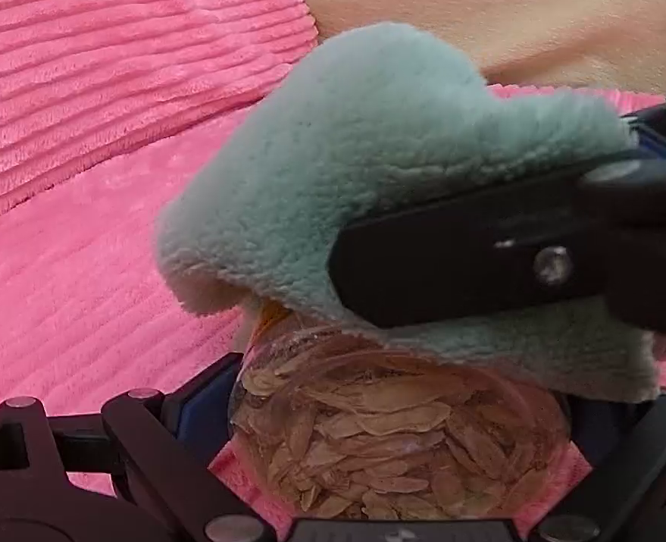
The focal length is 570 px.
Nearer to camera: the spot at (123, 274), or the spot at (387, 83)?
The spot at (387, 83)
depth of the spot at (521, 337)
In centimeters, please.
9.0 cm
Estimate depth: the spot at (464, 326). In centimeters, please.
9.4 cm
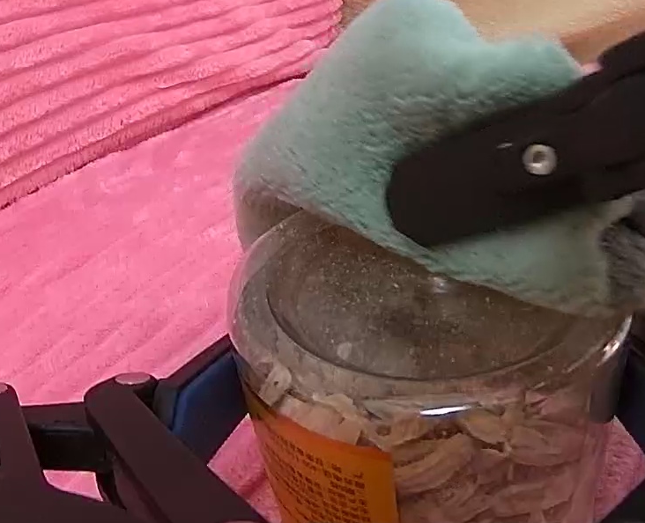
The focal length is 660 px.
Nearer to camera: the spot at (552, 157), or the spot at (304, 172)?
The spot at (552, 157)
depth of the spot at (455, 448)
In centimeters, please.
10.0 cm
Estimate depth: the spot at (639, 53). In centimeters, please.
7.0 cm
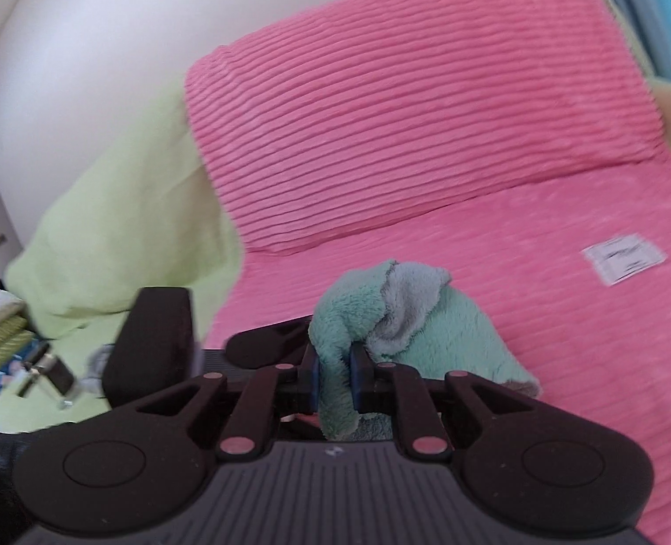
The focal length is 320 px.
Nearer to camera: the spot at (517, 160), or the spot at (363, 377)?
The spot at (363, 377)
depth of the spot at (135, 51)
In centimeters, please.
63.5 cm
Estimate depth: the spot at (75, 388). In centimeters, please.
49.7 cm
